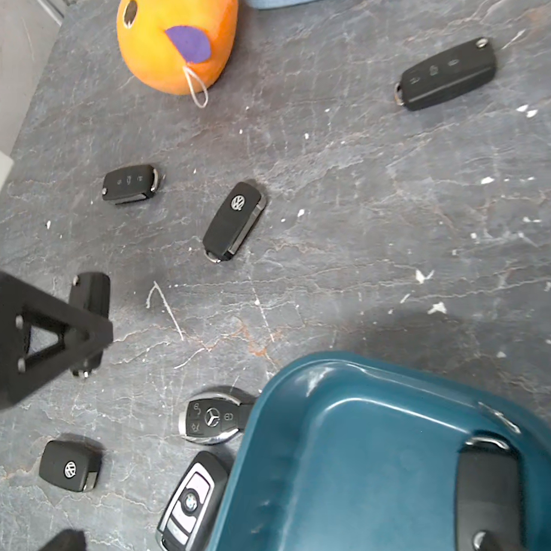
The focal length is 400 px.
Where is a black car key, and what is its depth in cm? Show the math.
Location: (462, 67)
Edge pixels: (436, 54), (454, 97)
Span in pixels = sqrt((454 - 436)**2 + (97 - 54)**2) = 47 px
Real span ~ 3.5 cm
Distance from the camera = focal length * real span / span in pixels = 400 * 3.5 / 47 = 29.8 cm
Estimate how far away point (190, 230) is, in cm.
38.1
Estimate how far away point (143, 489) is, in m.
0.331
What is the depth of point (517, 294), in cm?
25.1
